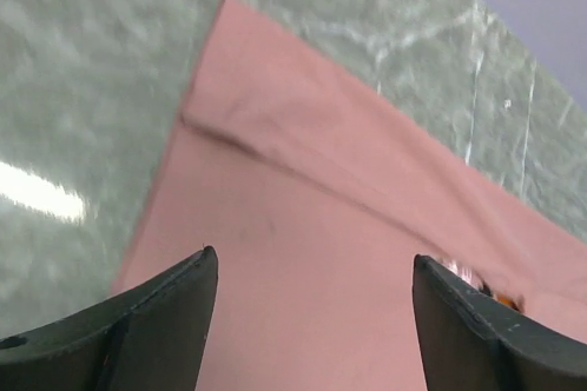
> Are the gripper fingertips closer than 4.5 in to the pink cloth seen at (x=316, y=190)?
no
